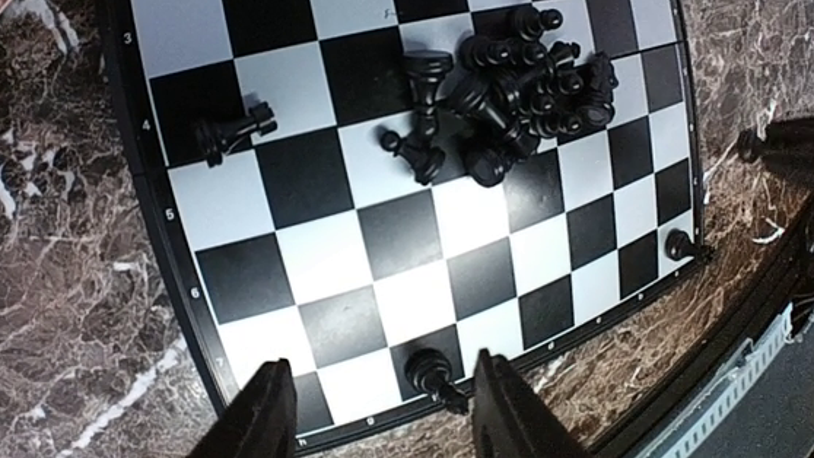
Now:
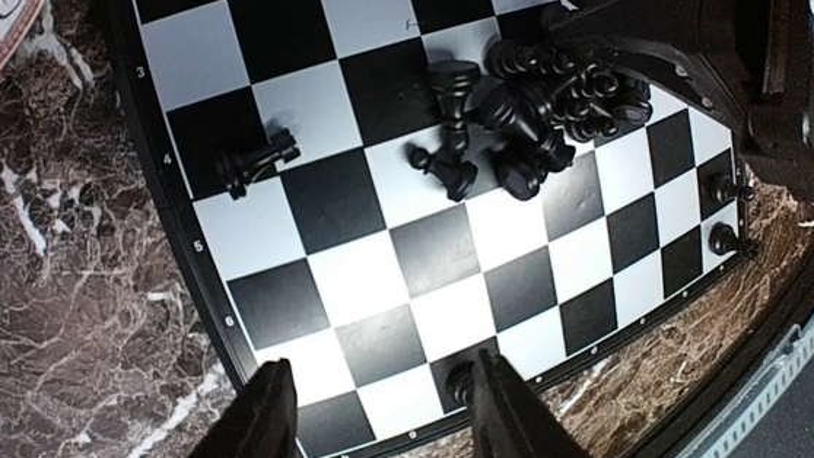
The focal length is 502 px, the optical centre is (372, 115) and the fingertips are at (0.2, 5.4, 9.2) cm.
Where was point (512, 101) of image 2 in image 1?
[482, 88]
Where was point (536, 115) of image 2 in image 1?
[504, 103]
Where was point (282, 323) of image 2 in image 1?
[247, 297]
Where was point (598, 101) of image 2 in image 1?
[563, 98]
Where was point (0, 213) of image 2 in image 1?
out of view
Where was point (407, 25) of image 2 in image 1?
[386, 14]
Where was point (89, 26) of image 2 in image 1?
out of view
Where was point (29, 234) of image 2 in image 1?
[0, 195]
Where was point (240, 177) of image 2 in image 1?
[218, 144]
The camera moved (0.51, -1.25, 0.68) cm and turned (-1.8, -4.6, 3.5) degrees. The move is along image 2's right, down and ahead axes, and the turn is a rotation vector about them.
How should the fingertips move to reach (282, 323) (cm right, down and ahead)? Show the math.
In image 1: (247, 297)
Lens distortion: noticeable, but triangulation still works here
Without the rotation = (247, 297) rotated by (1.8, 4.6, -3.5) degrees = (301, 283)
Parallax in y = 283 − 323 = -40 px
Pixels from centre = 283 − 115 = 168 px
Depth = (focal length × move down − pixels from centre × move ahead) / parallax = (502 × (-1.25) − 168 × 0.68) / (-40) = (-627.5 − 114.24) / (-40) = -741.74 / (-40) = 18.5 cm
Right of the camera ≈ -3.6 cm
Down from the camera ≈ 8.2 cm
Offset = (right, down, depth) − fingertips = (-3.6, 8.2, 18.5) − (0.2, 5.4, 9.2) = (-3.8, 2.8, 9.3) cm
If I closed now, would that point be between the fingertips? no
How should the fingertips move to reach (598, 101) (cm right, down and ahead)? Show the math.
In image 1: (563, 98)
Lens distortion: noticeable, but triangulation still works here
Without the rotation = (563, 98) rotated by (1.8, 4.6, -3.5) degrees = (609, 68)
Parallax in y = 68 − 101 = -33 px
Pixels from centre = 68 − 115 = -47 px
Depth = (focal length × move down − pixels from centre × move ahead) / parallax = (502 × (-1.25) − (-47) × 0.68) / (-33) = (-627.5 − (-31.96)) / (-33) = -595.54 / (-33) = 18.0 cm
Right of the camera ≈ 8.8 cm
Down from the camera ≈ -0.6 cm
Offset = (right, down, depth) − fingertips = (8.8, -0.6, 18.0) − (0.2, 5.4, 9.2) = (8.6, -6.0, 8.8) cm
If I closed now, would that point be between the fingertips? no
